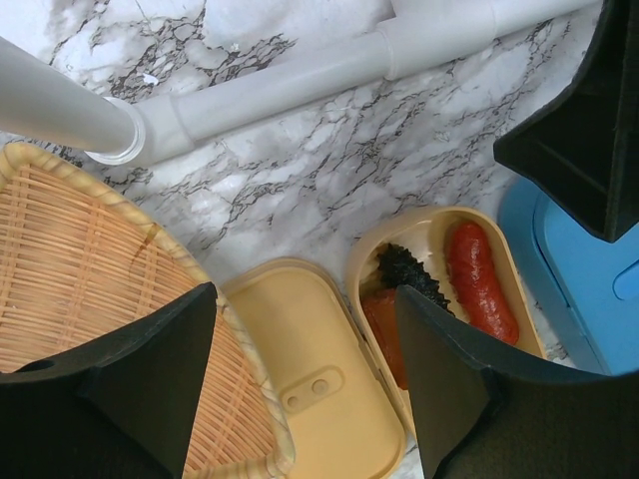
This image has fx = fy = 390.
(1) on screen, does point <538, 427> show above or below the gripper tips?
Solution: below
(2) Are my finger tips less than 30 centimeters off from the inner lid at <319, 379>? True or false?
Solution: true
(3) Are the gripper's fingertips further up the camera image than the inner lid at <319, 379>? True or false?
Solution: true
